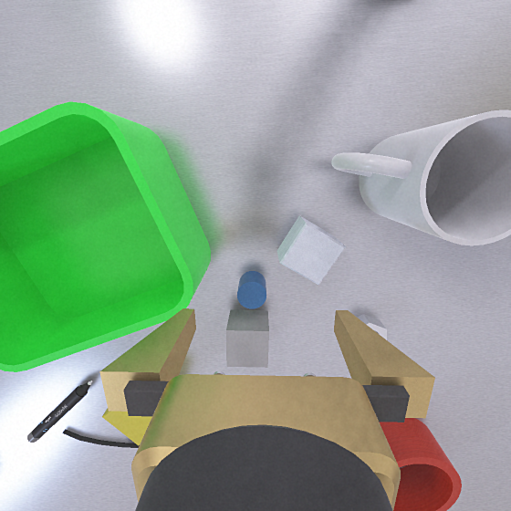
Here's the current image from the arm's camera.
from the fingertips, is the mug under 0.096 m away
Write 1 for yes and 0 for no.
0
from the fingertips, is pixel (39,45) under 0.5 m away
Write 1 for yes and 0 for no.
1
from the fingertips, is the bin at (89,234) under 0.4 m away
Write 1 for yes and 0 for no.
1
